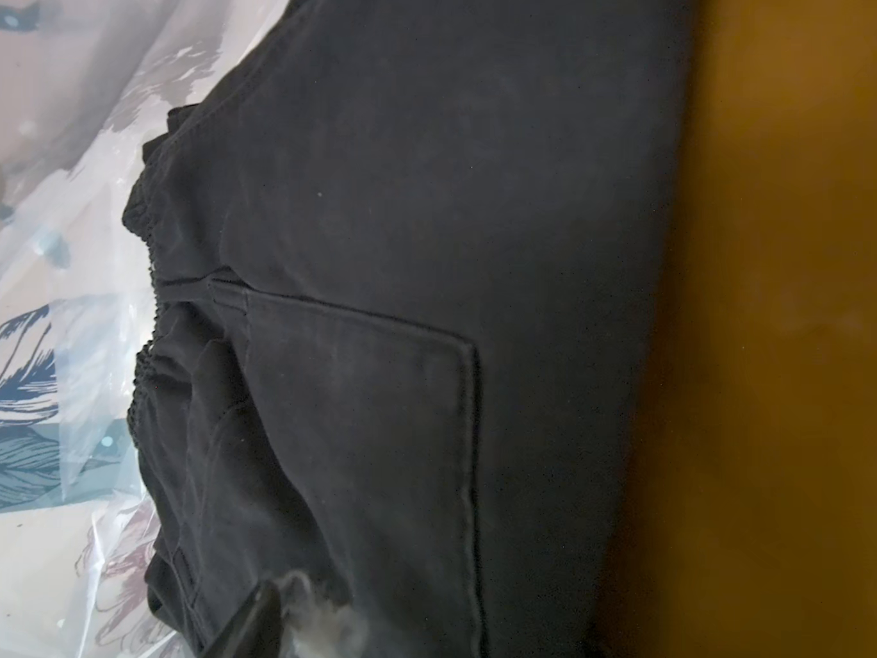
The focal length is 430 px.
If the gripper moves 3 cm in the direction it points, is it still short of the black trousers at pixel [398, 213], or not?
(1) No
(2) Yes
(1) No
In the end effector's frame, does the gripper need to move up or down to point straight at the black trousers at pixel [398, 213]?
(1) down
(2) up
(2) up
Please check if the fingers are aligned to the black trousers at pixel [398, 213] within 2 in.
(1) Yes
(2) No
(2) No
